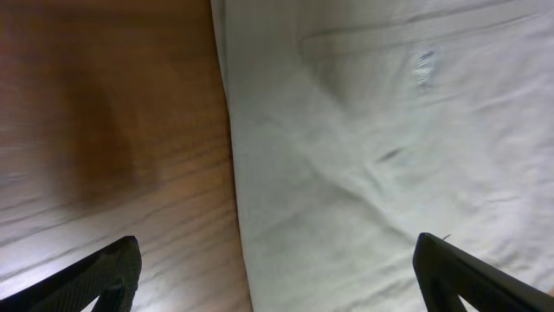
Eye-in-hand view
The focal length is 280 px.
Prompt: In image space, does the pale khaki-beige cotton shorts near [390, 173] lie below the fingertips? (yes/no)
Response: no

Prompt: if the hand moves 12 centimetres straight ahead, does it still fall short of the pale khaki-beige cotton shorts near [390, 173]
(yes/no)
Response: no

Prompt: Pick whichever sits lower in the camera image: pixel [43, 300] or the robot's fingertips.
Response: pixel [43, 300]

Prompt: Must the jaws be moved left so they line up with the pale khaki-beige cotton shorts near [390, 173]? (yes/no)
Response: no

